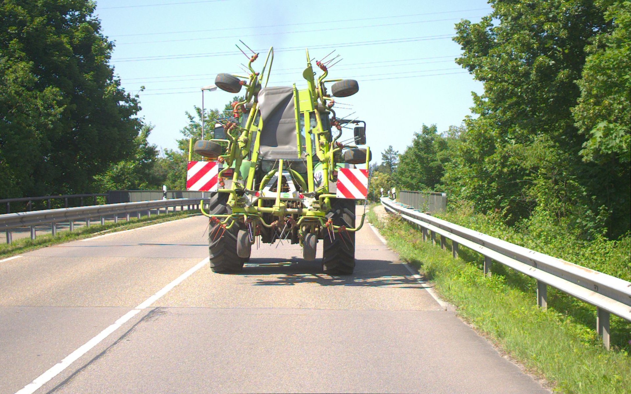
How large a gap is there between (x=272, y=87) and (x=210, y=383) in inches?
353

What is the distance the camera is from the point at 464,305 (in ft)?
45.0

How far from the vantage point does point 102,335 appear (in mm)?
10846

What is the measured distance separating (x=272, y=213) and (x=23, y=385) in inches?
304

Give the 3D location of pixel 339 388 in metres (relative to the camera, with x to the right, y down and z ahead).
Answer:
(0.19, 1.43, 8.27)

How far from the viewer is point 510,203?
36227 mm

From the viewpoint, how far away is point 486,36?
28285 mm

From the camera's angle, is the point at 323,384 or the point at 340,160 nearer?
the point at 323,384

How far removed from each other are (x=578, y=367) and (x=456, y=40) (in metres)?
20.9

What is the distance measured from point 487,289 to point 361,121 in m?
2.95

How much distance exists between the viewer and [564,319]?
11491mm

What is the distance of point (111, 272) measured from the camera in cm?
1780

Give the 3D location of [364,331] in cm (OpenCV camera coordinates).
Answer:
(52, 140, 1140)

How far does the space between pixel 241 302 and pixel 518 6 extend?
590 inches

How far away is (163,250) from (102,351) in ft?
44.3

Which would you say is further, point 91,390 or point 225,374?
point 225,374

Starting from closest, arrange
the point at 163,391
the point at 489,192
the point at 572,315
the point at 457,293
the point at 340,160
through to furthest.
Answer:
1. the point at 163,391
2. the point at 572,315
3. the point at 457,293
4. the point at 340,160
5. the point at 489,192

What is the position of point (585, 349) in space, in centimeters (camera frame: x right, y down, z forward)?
(238, 136, 986)

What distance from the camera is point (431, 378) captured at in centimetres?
875

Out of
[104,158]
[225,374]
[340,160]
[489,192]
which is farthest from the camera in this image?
[104,158]

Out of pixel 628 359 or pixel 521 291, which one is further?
pixel 521 291

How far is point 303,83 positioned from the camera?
15278 millimetres

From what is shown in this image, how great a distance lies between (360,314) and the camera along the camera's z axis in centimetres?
1288
